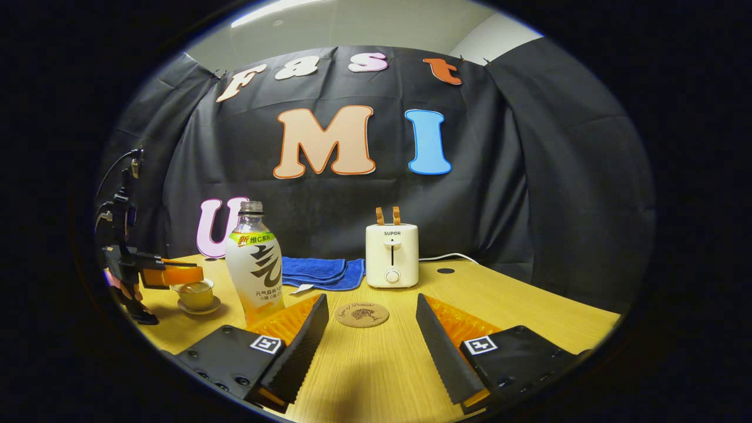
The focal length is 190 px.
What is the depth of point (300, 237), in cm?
63.5
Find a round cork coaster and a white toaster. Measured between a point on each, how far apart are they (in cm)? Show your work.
Round cork coaster: at (359, 315), depth ≈ 27.9 cm
White toaster: at (390, 239), depth ≈ 41.0 cm
Difference across the image ≈ 14.4 cm
Depth difference = 41.0 - 27.9 = 13.1 cm
Total distance = √(difference across the image² + depth difference²) = √(14.4² + 13.1²) = 19.5 cm
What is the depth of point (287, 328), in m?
0.088
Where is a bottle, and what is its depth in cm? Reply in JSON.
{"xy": [251, 245], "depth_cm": 15.3}
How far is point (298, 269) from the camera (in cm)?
43.1
